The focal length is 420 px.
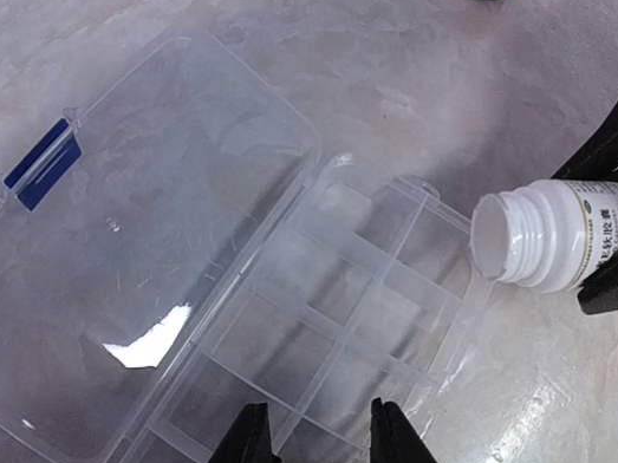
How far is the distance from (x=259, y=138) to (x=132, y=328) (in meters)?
0.080

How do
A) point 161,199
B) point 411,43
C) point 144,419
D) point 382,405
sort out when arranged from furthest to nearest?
point 411,43 → point 161,199 → point 144,419 → point 382,405

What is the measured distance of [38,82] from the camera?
0.492 ft

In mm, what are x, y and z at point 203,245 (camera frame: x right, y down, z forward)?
(-34, 5, 133)

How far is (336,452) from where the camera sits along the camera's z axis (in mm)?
114

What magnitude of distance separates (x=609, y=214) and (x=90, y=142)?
0.579ft

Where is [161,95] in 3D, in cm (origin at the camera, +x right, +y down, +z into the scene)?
(-5.9, -5.4, 15.3)

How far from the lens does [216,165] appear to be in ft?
0.474

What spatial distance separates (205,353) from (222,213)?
0.153 ft

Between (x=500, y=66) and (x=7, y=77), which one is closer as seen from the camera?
(x=7, y=77)

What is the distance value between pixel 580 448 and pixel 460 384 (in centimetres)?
6.1

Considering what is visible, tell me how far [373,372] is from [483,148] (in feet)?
0.332

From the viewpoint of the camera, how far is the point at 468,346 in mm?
130

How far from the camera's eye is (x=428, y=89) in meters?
0.169

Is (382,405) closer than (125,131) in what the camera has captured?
Yes

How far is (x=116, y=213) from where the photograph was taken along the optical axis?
0.438 feet

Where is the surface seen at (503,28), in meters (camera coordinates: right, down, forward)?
(0.108, -0.111, 0.195)

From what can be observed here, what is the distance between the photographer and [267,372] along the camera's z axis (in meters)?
0.121

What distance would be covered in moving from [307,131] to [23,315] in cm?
12.3

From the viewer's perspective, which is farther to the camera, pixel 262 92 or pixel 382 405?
pixel 262 92

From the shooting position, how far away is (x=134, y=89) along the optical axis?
153 millimetres

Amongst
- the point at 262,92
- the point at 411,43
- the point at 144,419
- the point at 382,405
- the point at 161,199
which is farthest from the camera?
the point at 411,43

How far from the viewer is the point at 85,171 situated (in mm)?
138
